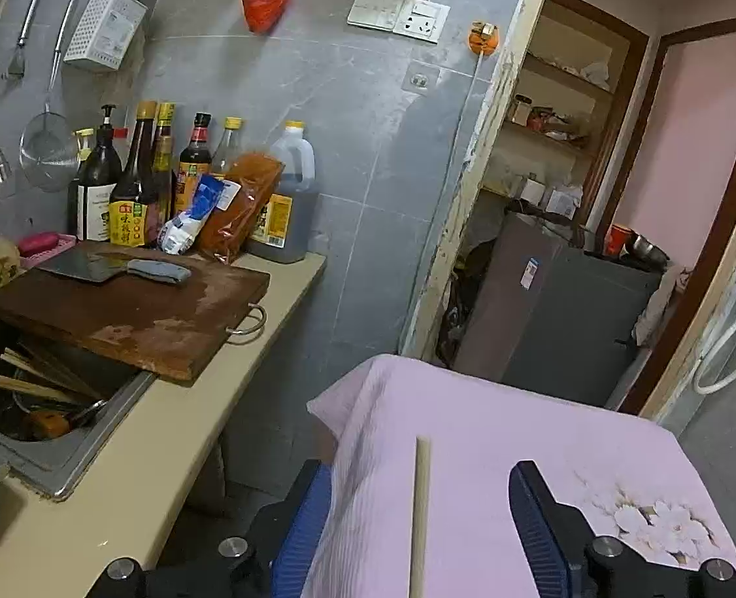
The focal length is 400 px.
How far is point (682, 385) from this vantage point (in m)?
0.815

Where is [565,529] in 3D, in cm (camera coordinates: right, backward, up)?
(4.4, -7.1, -5.1)

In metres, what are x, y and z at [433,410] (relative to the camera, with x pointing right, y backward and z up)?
(0.071, -0.420, -0.120)

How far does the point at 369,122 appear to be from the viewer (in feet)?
2.321

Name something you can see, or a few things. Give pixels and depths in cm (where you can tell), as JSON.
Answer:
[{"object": "wooden cutting board", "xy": [133, 309], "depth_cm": 42.1}, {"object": "sink", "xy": [34, 381]}, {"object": "counter", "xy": [100, 499], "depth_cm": 22.7}, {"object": "pale wooden chopstick", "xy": [416, 578]}]

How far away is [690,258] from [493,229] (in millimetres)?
1060

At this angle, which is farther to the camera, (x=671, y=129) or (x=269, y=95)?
(x=671, y=129)

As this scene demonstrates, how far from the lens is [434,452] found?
36.6cm

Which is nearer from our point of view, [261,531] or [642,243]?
[261,531]

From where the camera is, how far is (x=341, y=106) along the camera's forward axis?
0.698 m

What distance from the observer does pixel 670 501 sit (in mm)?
350

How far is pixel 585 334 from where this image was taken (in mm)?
1202

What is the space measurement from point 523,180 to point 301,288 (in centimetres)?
163.7

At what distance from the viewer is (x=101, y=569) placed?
17.7cm

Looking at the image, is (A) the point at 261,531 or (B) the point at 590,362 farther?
(B) the point at 590,362

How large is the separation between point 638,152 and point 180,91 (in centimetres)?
188.2

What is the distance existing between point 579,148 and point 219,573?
228.3 centimetres

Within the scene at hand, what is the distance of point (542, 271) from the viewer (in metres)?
1.172
